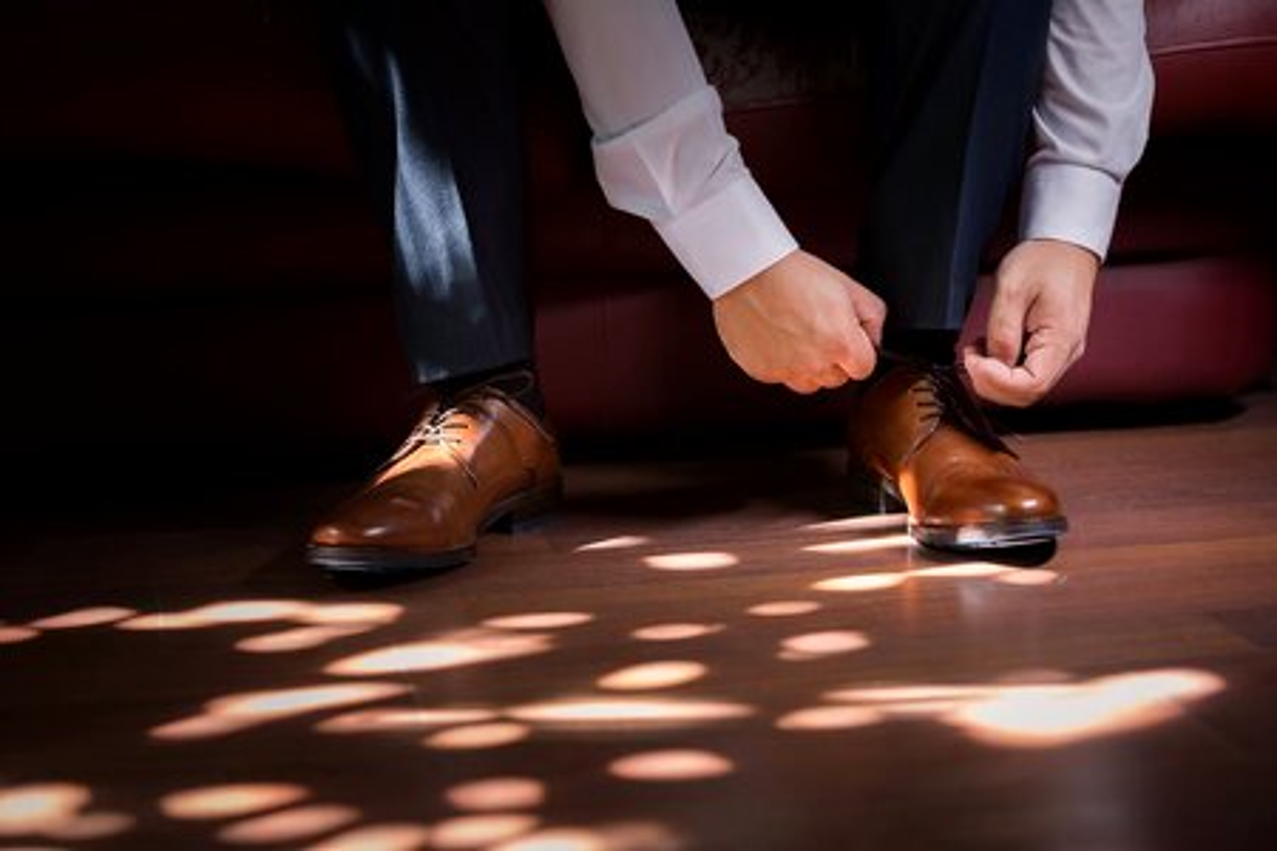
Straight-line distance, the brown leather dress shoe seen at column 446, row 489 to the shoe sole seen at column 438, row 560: 0.05 m.
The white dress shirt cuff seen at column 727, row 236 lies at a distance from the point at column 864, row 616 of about 0.28 m.
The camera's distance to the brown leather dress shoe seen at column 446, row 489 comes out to 1.76 m.
